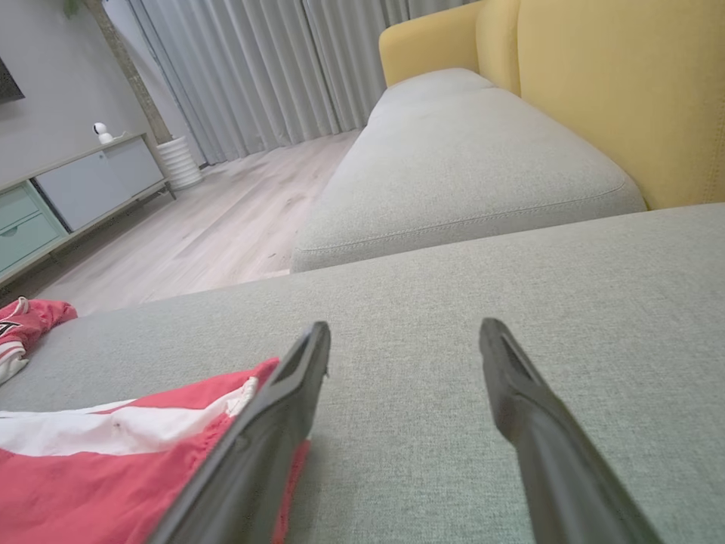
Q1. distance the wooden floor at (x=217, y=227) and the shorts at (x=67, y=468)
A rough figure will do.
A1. 195 centimetres

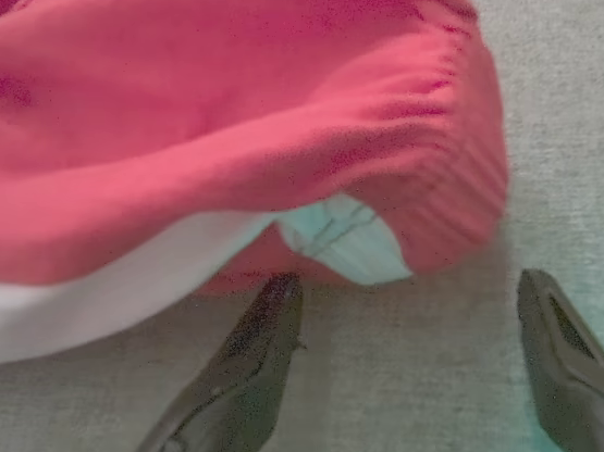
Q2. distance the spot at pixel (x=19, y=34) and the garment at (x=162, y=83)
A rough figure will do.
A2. 3 centimetres

